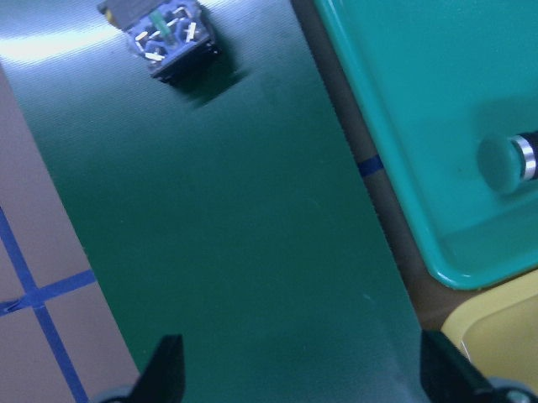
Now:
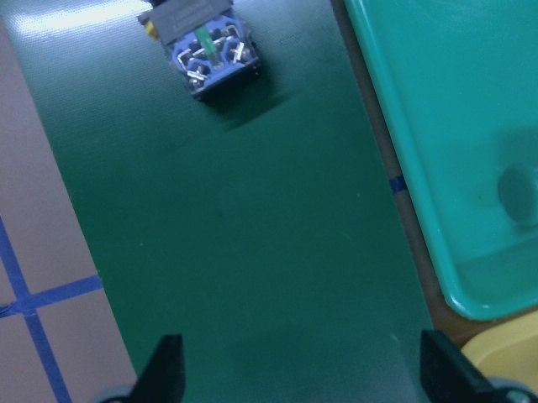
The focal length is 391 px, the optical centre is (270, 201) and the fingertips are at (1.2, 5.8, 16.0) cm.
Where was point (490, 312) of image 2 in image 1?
[474, 281]
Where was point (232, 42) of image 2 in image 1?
[184, 22]
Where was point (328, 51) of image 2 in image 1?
[281, 26]
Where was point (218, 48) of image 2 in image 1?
[171, 29]
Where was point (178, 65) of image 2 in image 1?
[136, 48]
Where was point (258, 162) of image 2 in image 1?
[224, 137]
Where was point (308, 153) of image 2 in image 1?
[271, 126]
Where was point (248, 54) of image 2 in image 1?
[200, 33]
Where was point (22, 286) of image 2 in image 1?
[29, 281]
